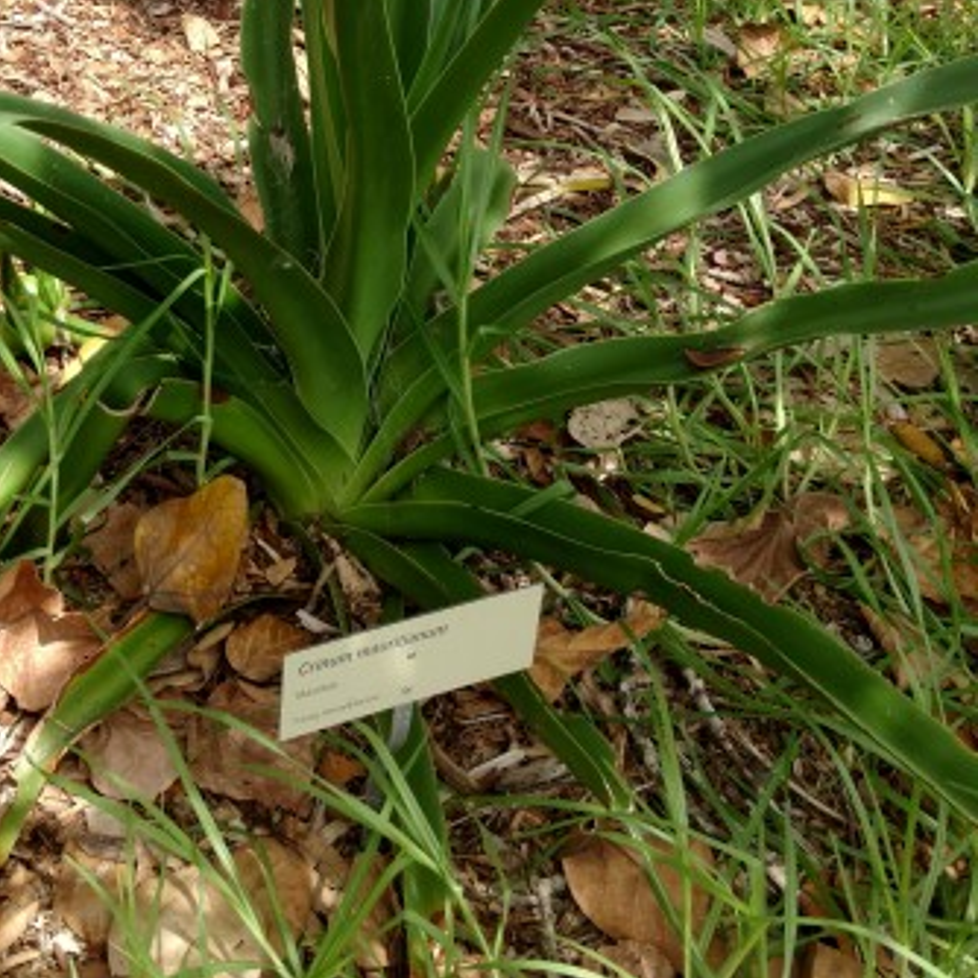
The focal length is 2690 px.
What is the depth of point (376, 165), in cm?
117.0
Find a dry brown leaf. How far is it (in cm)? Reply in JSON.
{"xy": [209, 941], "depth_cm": 117.7}
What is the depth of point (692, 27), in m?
1.786
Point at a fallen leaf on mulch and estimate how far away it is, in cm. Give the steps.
Position in the image: (771, 543)
Endpoints: (698, 563), (853, 513)
Apparent size = √((853 − 698)² + (563 − 513)²) = 163 px
Actual size ≈ 8.3 cm
Distance = focal length × actual size ÷ apparent size = 2690 × 8.3 ÷ 163 = 137.0 cm
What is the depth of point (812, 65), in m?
1.804
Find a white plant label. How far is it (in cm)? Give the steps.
Position in the image: (408, 660)
Endpoints: (282, 704), (537, 616)
Apparent size = √((537 − 282)² + (704 − 616)²) = 270 px
Actual size ≈ 11.7 cm
Distance = focal length × actual size ÷ apparent size = 2690 × 11.7 ÷ 270 = 116.6 cm
